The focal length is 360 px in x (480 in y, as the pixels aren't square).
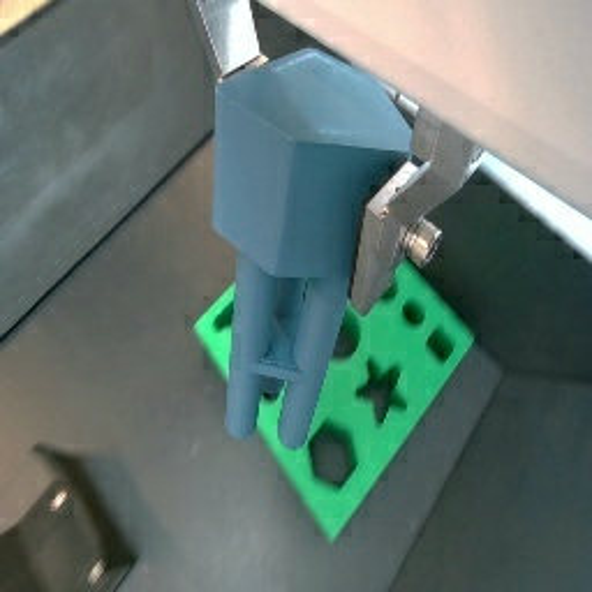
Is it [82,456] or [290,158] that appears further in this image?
[82,456]

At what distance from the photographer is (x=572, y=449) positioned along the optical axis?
1.140 feet

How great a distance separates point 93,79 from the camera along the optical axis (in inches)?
19.37

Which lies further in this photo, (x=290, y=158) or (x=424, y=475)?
(x=424, y=475)

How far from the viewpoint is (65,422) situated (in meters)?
0.438

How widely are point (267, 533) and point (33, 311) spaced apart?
381mm

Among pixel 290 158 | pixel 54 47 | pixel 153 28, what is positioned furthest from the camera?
pixel 153 28

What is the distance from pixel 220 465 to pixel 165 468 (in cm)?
6.5

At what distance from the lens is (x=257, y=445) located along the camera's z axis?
42.6cm

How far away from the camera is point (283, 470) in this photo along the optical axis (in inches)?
16.41

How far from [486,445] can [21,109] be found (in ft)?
2.110

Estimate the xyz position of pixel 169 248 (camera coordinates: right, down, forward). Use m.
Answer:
(-0.170, -0.051, 0.514)

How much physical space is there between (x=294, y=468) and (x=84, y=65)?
47.8cm

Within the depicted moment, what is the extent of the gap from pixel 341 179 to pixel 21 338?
51.2cm

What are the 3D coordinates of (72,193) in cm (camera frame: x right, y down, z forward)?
(-29.7, -10.6, 49.1)

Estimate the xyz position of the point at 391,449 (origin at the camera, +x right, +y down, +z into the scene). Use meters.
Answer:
(0.107, 0.120, 0.374)

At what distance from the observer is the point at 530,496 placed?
0.345m

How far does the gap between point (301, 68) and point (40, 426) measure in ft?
1.512

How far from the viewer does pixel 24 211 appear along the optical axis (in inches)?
18.35

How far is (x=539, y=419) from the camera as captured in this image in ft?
1.260

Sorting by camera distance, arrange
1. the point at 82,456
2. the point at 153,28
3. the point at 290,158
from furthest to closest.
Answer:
1. the point at 153,28
2. the point at 82,456
3. the point at 290,158

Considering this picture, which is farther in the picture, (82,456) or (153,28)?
(153,28)

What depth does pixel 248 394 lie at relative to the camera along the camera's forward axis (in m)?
0.196
